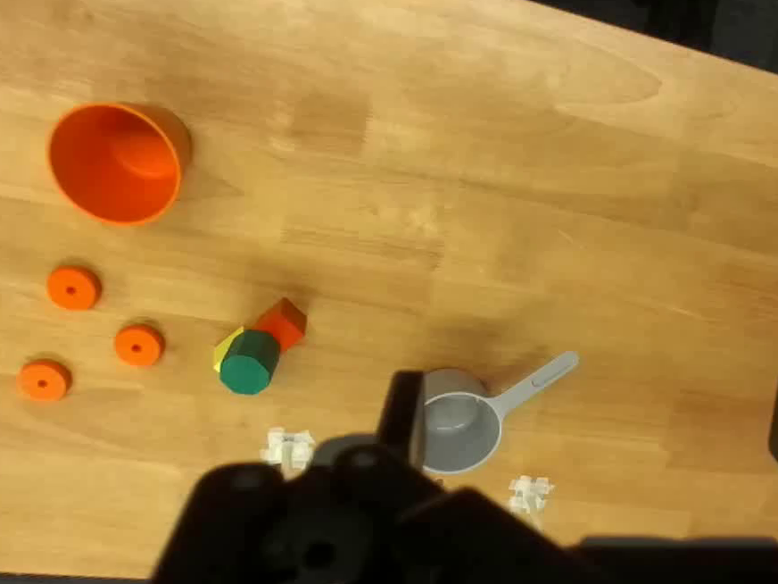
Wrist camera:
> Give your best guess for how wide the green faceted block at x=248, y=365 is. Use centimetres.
3.7 centimetres
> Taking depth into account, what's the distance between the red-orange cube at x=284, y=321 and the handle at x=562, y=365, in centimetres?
23.7 centimetres
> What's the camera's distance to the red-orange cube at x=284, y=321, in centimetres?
53.0 centimetres
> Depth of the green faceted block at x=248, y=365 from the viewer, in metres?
0.500 metres
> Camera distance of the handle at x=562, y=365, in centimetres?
57.0 centimetres
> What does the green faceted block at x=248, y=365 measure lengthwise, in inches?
2.0 inches
